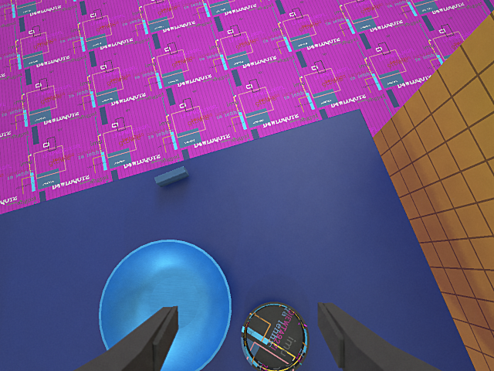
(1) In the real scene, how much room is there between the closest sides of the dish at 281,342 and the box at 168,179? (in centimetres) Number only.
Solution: 23.1
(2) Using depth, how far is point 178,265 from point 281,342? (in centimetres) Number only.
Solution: 18.8
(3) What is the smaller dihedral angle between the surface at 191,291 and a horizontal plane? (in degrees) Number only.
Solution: 0
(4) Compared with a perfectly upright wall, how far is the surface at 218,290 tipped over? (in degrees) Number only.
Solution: 41
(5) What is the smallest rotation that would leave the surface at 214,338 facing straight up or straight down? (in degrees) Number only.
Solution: 56
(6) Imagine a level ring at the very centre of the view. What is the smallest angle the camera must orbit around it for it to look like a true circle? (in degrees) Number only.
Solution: 14
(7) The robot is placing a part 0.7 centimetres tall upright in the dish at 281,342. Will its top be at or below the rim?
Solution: yes
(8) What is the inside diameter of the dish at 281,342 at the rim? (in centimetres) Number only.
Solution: 9.0
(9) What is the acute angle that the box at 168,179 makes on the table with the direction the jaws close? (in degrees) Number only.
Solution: 21
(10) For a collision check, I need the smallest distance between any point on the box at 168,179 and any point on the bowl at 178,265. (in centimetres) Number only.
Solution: 9.6
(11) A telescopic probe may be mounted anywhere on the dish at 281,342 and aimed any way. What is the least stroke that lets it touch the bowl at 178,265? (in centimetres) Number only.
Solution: 3.1
